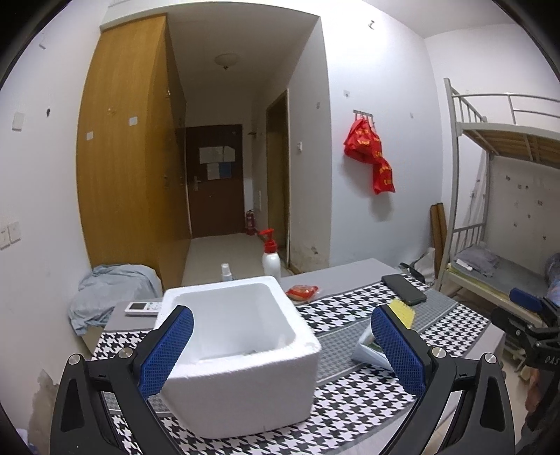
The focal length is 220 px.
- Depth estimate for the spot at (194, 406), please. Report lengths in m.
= 0.16
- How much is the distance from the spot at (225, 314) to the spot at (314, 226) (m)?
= 1.57
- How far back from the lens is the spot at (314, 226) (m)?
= 1.82
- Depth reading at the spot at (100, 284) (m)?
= 1.00
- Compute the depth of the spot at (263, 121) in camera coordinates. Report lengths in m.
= 2.78
